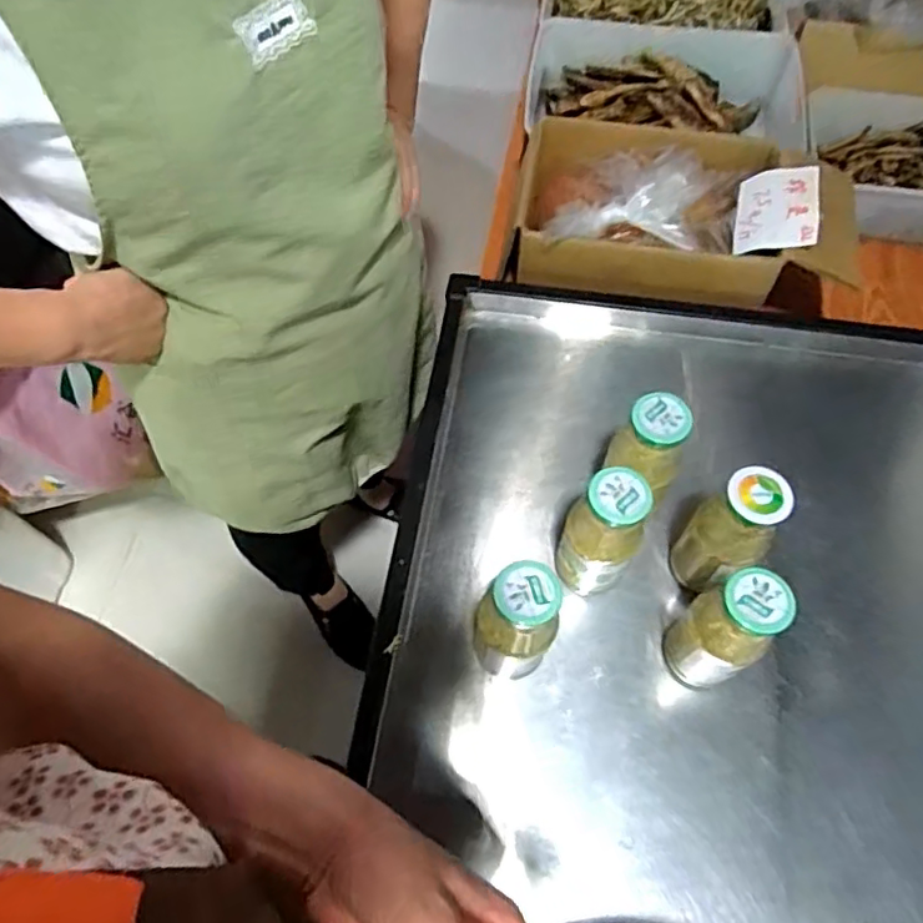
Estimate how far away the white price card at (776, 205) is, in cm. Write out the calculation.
Edges: (776, 168), (776, 250)
Real size: about 9.8 cm
Size in the image = 250 - 168 = 82 px
Focal length: about 710 px
Distance = focal length * real size / size in the image = 710 * 9.8 / 82 = 84.9 cm
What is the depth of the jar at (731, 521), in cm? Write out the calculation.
Edges: (675, 580), (787, 480)
Real size: about 13.3 cm
Size in the image = sqrt((787 - 675)^2 + (580 - 480)^2) = 150 px
Distance = focal length * real size / size in the image = 710 * 13.3 / 150 = 63.0 cm
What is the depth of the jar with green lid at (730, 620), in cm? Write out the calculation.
Edges: (667, 668), (791, 588)
Real size: about 12.1 cm
Size in the image = sqrt((791 - 667)^2 + (668 - 588)^2) = 148 px
Distance = focal length * real size / size in the image = 710 * 12.1 / 148 = 58.0 cm
